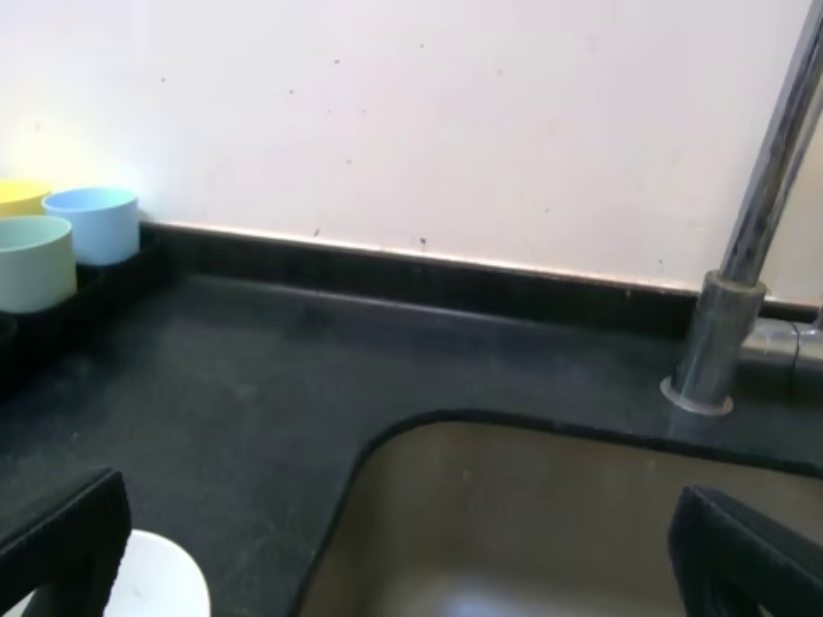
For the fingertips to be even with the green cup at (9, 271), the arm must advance 10.7 in.
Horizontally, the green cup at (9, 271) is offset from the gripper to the left.
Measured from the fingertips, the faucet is 12.9 in away.
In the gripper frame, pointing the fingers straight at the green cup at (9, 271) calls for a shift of 10.9 in left and 3.2 in down.
